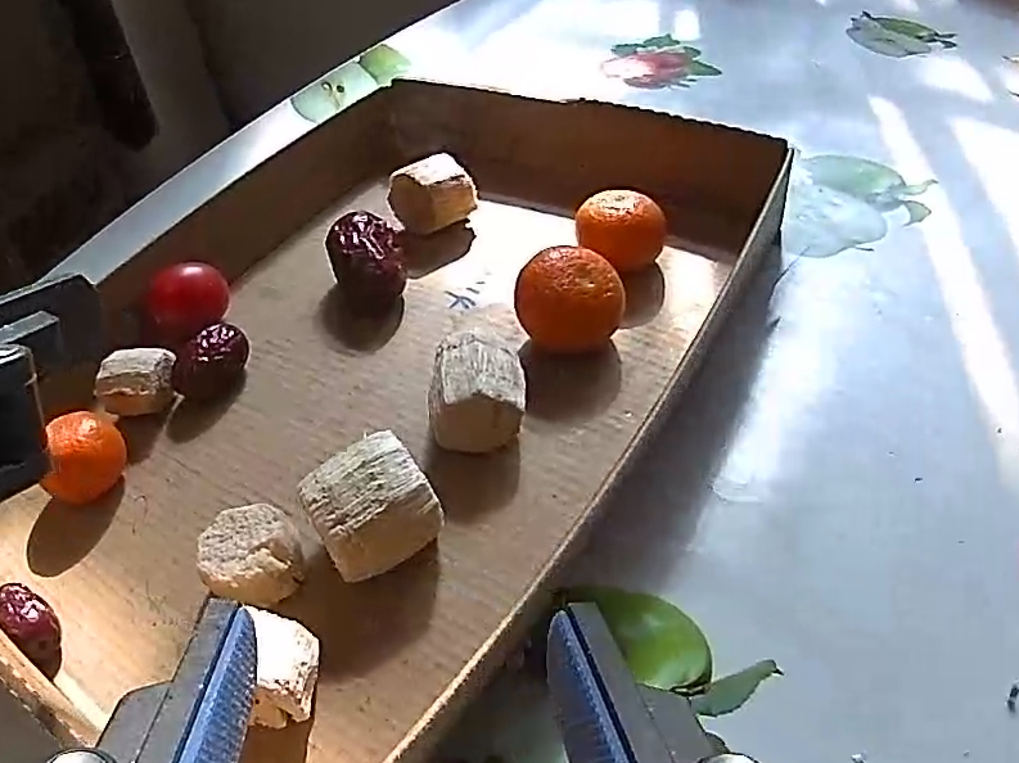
From the camera's view, does putting your hand on the right side of the rough beige chunk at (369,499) and pushing move the rough beige chunk toward the dark round fruit at (212,359)?
=> yes
To stop the dark round fruit at (212,359) from being pushed sideways into the rough beige chunk, which side of the dark round fruit at (212,359) should a stopper go on, right or left, as the camera sees it?
=> right
If this picture were rotated 90 degrees counterclockwise, which of the rough beige chunk or the dark round fruit at (212,359) would be further left?
=> the dark round fruit
